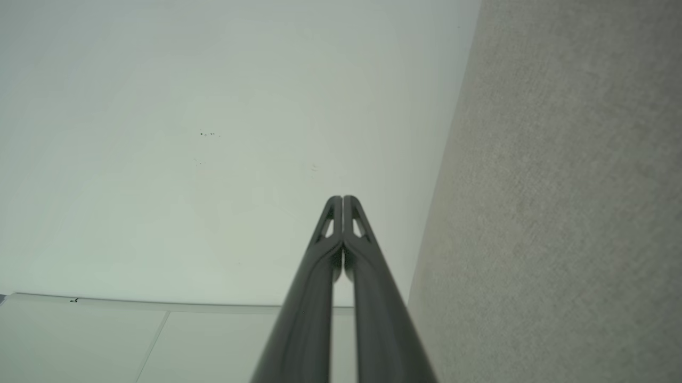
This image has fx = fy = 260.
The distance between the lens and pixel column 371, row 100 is 20.4 in.
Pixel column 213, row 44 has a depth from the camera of 18.6 in.
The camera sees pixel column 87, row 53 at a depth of 18.7 in.
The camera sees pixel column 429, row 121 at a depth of 21.0 in.
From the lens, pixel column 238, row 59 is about 19.1 in away.
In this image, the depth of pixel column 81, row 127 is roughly 21.0 in.
